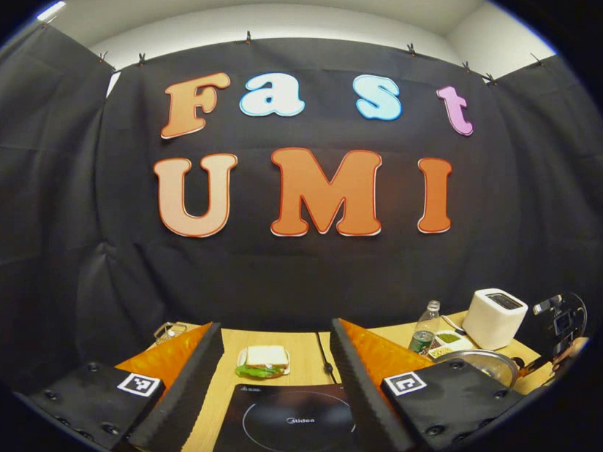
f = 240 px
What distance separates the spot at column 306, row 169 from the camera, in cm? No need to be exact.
62 cm.
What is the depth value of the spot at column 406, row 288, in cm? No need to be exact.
71 cm.
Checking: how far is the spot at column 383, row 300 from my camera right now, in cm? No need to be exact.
71 cm.
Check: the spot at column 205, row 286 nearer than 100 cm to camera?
Yes.
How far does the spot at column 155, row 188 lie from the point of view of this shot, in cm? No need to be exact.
63 cm.
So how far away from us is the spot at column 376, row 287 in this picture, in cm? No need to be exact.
70 cm.
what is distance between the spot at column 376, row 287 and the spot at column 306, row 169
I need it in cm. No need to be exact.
47 cm.
